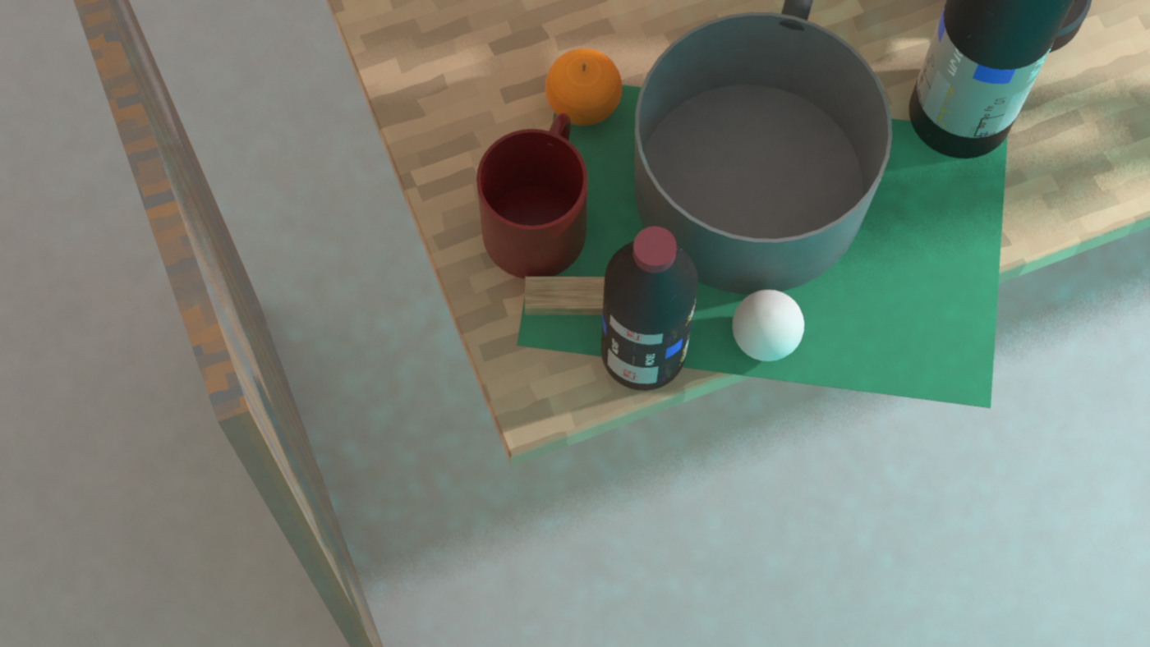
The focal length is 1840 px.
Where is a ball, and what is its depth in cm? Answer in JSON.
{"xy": [768, 325], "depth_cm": 143.8}
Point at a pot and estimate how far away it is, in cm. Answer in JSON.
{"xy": [760, 148], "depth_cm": 154.8}
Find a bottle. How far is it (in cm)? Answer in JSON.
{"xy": [647, 310], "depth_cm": 132.7}
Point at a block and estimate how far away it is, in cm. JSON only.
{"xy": [563, 295], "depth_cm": 148.8}
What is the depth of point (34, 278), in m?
2.363
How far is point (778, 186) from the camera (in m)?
1.536
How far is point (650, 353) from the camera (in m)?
1.393
